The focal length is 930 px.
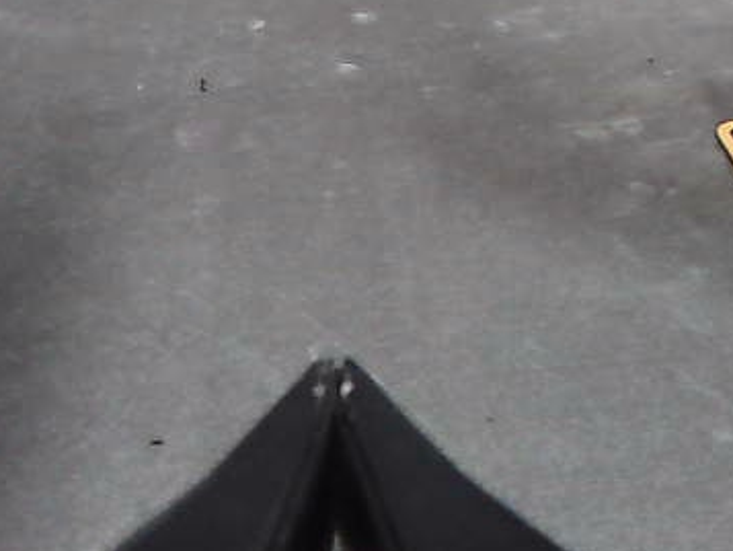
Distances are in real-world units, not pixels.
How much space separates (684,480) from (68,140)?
305 millimetres

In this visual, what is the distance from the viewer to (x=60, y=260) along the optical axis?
1.188 feet

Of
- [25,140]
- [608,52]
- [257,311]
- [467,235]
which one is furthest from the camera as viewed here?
[608,52]

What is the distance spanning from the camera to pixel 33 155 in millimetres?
424

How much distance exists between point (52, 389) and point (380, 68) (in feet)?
0.851

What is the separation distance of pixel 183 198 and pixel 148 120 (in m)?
0.075

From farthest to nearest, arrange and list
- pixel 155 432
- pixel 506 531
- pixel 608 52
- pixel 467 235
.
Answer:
pixel 608 52 → pixel 467 235 → pixel 155 432 → pixel 506 531

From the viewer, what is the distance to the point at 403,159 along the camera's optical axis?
16.42 inches

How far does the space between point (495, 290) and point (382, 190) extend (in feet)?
0.260

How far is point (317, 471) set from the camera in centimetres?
11.0

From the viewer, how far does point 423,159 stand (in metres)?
0.417

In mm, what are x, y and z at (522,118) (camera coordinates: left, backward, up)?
(-75, -444, 75)

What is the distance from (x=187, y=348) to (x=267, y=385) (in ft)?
0.113

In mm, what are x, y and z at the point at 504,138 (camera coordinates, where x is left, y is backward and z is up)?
(-63, -428, 63)

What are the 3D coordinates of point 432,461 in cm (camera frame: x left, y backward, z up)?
(-0.7, -10.1, -2.0)

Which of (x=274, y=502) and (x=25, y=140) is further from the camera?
(x=25, y=140)

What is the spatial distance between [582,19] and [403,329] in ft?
0.939

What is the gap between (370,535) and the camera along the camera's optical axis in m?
0.095

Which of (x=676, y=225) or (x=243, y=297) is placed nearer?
(x=243, y=297)

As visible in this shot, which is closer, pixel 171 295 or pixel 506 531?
pixel 506 531

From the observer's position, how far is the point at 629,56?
1.619 ft

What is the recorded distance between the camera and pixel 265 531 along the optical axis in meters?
0.086

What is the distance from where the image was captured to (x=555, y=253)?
1.181 ft
